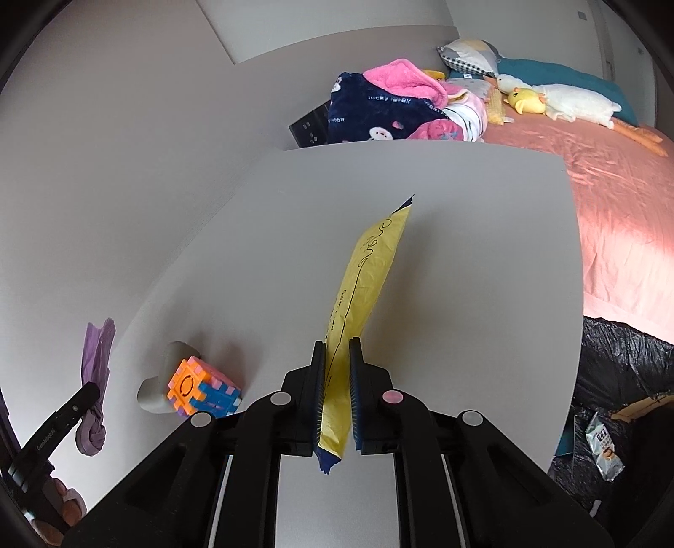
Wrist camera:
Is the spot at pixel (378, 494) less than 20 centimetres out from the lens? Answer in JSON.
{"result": true}

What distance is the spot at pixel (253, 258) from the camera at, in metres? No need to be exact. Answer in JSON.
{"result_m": 0.28}

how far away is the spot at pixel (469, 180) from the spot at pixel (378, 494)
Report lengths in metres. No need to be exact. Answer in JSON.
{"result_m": 0.28}

